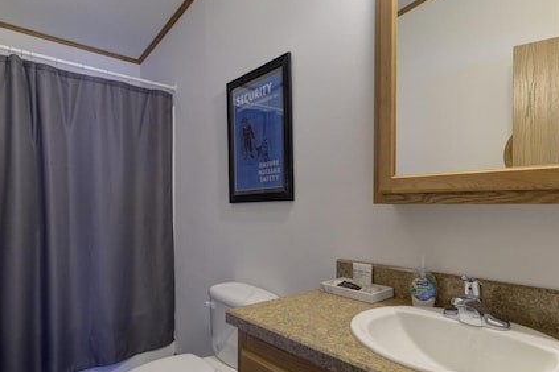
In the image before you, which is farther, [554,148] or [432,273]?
[432,273]

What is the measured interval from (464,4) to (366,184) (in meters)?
0.63

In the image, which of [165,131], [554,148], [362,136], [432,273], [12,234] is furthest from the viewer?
[165,131]

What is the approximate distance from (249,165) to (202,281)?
2.88ft

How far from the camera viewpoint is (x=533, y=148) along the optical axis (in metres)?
0.84

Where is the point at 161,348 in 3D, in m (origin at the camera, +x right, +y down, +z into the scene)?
(-0.85, 1.19, 2.40)

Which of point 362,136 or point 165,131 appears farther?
point 165,131

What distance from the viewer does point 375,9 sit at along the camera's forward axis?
119 cm

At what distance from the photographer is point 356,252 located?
1296 mm

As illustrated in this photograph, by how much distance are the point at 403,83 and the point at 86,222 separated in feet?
6.55

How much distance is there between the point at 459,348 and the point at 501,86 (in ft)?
2.41

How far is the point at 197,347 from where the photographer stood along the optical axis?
2.17 metres

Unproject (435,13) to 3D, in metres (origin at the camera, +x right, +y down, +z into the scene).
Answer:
(0.50, -0.55, 1.12)

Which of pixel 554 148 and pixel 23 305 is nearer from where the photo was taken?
pixel 554 148

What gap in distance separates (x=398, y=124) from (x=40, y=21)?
2.50 metres

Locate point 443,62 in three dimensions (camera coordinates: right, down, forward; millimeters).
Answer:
(522, -387, 1094)

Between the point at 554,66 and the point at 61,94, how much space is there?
7.77 ft

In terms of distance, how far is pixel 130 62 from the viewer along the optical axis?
295 cm

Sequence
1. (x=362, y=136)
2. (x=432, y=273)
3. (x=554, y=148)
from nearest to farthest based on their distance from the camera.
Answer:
1. (x=554, y=148)
2. (x=432, y=273)
3. (x=362, y=136)

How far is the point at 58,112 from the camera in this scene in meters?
2.10

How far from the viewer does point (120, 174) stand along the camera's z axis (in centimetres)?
230

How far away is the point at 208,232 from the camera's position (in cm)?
215

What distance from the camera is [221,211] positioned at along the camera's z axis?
204 cm
